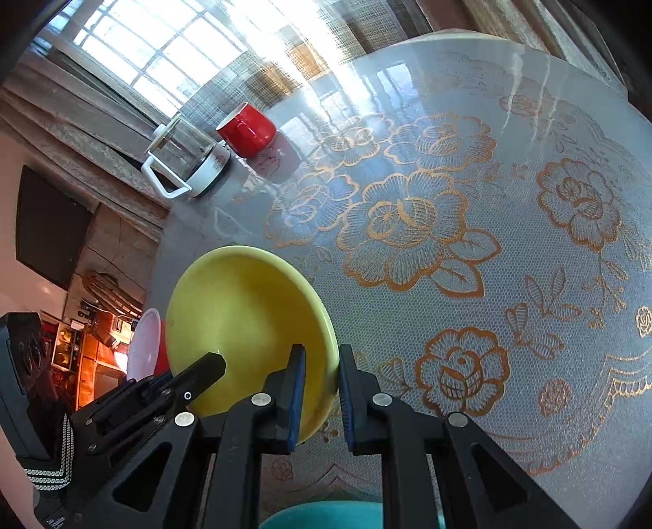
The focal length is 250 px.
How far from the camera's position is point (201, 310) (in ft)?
0.50

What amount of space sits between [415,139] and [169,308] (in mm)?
268

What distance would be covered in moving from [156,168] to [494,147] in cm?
53.2

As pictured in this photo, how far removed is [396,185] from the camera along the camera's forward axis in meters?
0.20

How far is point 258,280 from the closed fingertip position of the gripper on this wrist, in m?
0.05

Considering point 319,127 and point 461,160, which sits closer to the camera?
point 461,160

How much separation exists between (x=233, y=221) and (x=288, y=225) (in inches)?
4.76

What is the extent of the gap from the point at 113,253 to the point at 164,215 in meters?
0.59

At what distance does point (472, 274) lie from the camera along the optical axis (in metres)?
0.14

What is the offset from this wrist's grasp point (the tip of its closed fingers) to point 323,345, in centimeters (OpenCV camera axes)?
(0.0, -1.0, -2.4)

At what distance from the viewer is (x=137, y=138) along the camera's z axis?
61.3 centimetres

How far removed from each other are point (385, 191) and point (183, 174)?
43.8 cm

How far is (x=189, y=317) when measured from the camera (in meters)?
0.15

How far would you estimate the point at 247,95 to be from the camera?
70.2 cm

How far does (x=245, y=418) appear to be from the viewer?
67 millimetres

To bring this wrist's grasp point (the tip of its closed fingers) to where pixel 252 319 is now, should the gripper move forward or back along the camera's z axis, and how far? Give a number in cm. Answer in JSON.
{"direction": "forward", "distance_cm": 2.4}

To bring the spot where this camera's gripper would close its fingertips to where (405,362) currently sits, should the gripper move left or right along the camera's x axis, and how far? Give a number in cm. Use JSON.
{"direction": "right", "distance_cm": 5.1}

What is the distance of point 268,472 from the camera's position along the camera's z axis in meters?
0.15

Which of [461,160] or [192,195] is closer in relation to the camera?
[461,160]

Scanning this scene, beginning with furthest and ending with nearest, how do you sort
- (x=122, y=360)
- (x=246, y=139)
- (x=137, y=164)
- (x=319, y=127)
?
(x=122, y=360)
(x=137, y=164)
(x=246, y=139)
(x=319, y=127)

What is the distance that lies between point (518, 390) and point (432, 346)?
62 millimetres

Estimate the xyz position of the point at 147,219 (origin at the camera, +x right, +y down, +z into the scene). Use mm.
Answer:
(-820, -300, 948)

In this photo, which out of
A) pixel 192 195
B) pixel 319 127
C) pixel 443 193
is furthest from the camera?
pixel 192 195

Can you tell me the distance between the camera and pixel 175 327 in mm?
145

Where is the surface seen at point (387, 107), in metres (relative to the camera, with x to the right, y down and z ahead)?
(0.090, -0.235, 0.266)

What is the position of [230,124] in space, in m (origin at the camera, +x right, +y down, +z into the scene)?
(-0.155, -0.273, 0.345)

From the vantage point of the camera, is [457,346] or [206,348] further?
[206,348]
